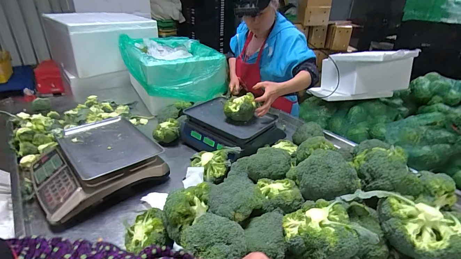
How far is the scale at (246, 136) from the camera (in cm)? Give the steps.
Edges: (183, 110), (284, 138)
True size: about 44.2 cm
Size in pixels = sqrt((284 - 183)^2 + (138 - 110)^2) = 105 px
Focal length: about 260 px
Distance from the camera = focal length * true size / size in pixels = 260 * 44.2 / 105 = 109.4 cm
